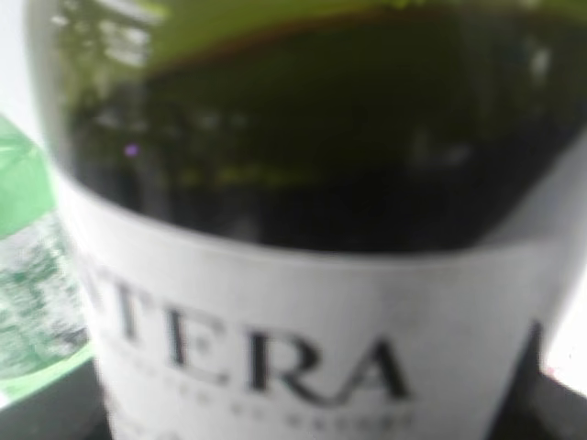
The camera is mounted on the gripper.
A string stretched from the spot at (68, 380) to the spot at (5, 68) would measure 28.4 centimetres.
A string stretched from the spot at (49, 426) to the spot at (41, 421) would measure 0.3 centimetres.
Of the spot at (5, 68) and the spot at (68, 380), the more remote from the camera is the spot at (5, 68).
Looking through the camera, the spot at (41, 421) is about 6.4 centimetres away.
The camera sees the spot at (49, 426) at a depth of 6.3 centimetres.
